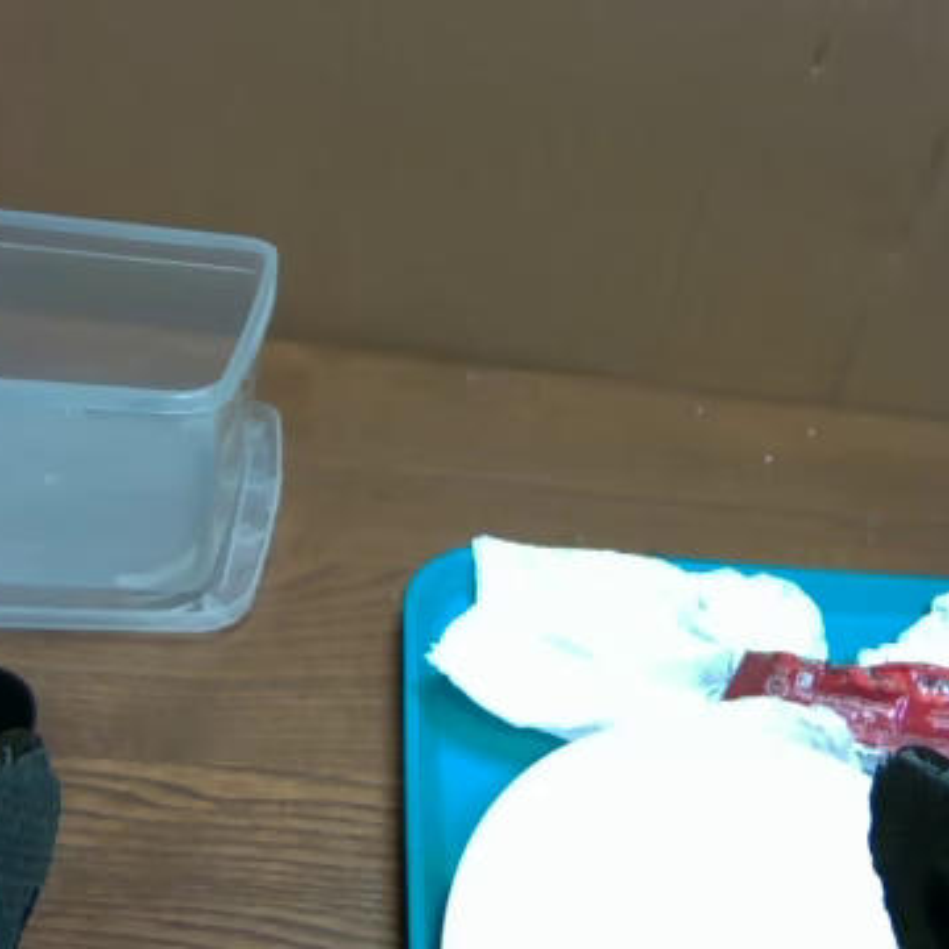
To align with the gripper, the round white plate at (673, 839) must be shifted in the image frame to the left.
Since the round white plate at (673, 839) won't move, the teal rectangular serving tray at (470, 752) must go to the right in the image to meet it.
